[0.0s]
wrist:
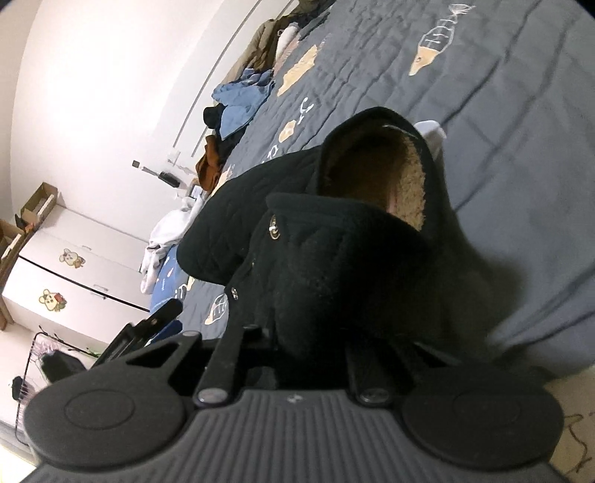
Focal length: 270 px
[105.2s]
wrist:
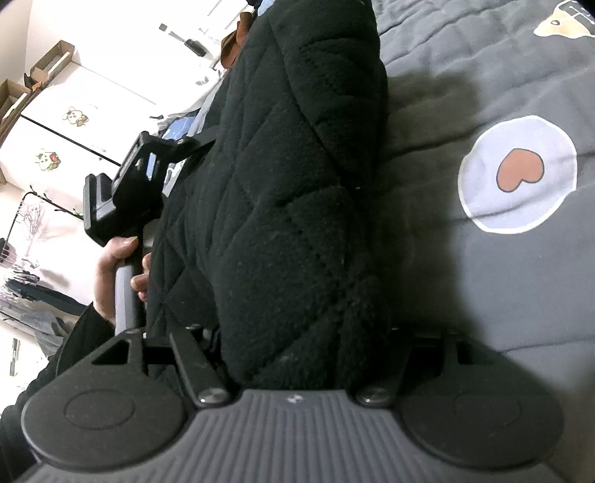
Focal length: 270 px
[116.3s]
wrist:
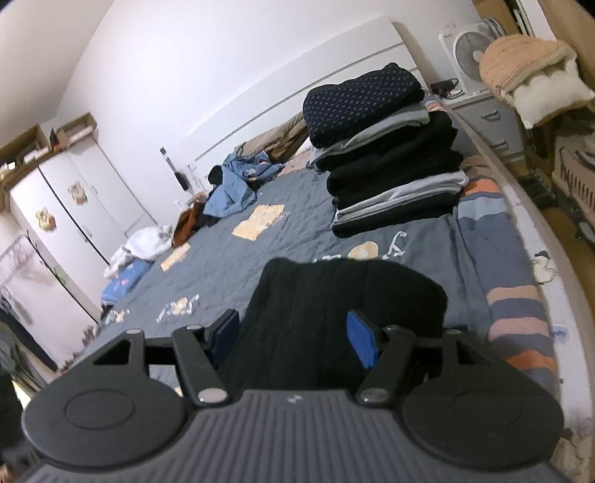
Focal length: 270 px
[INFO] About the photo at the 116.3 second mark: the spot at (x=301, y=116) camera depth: 1397 mm.
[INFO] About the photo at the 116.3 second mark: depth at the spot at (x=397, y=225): 484 mm.
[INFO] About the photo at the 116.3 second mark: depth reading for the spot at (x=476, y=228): 365 mm.
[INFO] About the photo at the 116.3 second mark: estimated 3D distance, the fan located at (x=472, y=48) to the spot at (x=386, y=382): 1436 mm.
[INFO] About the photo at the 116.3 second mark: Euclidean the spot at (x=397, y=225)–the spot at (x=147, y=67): 2290 mm.
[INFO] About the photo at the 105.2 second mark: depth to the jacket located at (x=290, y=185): 91 mm.
